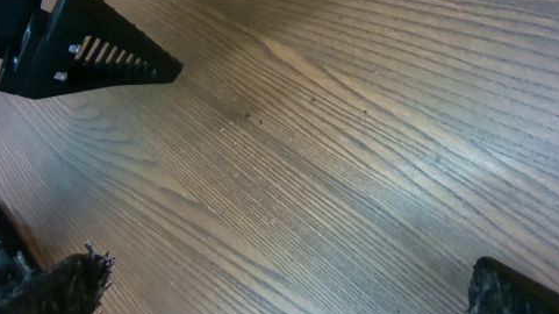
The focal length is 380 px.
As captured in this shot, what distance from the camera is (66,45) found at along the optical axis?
0.178 m

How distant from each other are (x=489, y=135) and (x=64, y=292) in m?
0.249

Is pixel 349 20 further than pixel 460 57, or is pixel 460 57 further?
pixel 349 20

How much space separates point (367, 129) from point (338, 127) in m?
0.024

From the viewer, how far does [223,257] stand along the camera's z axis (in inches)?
13.42

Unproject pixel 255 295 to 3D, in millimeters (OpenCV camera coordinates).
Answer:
(-20, 115, 321)

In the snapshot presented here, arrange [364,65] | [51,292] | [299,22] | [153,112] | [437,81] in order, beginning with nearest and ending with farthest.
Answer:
[51,292], [437,81], [364,65], [299,22], [153,112]

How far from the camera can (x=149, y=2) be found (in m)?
0.420

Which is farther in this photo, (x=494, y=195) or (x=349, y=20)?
(x=349, y=20)

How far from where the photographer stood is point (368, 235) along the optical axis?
0.278 meters

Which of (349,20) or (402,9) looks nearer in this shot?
(402,9)

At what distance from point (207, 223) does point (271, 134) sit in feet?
0.341

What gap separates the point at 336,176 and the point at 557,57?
0.542 feet

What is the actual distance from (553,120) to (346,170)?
0.138 metres

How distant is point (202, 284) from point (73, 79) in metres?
0.220

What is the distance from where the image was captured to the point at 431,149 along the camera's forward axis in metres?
0.261

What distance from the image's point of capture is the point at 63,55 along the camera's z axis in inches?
7.20

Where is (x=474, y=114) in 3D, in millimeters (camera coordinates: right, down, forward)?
(132, -29, 249)

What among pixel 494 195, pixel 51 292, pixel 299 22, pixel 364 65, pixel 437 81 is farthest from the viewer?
pixel 299 22

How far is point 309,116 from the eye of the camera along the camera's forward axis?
31.0 centimetres

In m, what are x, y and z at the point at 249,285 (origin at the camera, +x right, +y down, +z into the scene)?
(-0.025, 0.108, 0.325)

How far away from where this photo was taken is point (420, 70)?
0.881ft

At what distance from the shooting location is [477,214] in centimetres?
24.4
